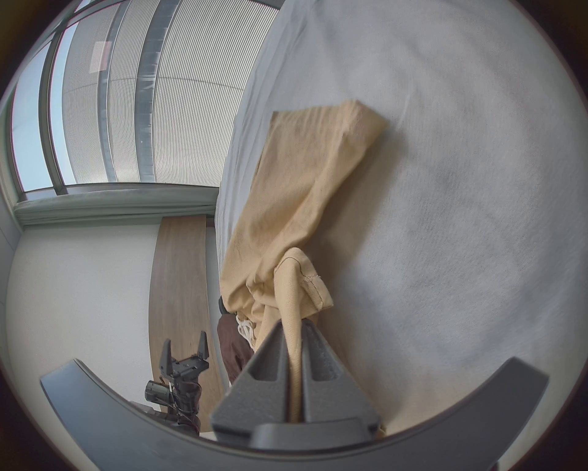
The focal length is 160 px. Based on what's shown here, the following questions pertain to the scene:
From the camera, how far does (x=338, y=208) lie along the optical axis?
12.1 centimetres

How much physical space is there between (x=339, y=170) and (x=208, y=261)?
1174 millimetres

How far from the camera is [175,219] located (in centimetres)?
113.6

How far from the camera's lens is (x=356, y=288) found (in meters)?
0.108

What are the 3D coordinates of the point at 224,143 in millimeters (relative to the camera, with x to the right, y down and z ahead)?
(-492, -662, 980)

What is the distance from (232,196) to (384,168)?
53.6 cm

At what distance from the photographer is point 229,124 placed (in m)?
0.893

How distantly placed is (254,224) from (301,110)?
13.9 centimetres

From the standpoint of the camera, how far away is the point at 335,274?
126 mm

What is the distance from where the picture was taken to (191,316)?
0.784m

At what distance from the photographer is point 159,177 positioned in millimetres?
966

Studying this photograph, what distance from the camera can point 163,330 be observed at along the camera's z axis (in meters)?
0.665

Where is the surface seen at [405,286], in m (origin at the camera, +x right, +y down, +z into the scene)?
(0.064, 0.029, 0.076)

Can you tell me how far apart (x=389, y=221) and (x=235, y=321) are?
507 mm

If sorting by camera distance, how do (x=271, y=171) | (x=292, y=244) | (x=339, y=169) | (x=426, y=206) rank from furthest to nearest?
(x=271, y=171), (x=292, y=244), (x=339, y=169), (x=426, y=206)

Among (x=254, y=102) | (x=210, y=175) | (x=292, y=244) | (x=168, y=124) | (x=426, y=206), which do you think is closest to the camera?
(x=426, y=206)

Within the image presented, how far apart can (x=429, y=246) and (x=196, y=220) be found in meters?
1.452

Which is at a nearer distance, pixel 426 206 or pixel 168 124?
pixel 426 206

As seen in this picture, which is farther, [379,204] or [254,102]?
[254,102]

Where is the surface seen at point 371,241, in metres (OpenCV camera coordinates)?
(0.051, 0.003, 0.097)

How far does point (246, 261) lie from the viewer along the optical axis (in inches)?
8.52

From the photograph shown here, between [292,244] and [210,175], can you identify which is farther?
[210,175]

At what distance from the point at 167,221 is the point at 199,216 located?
0.277 metres
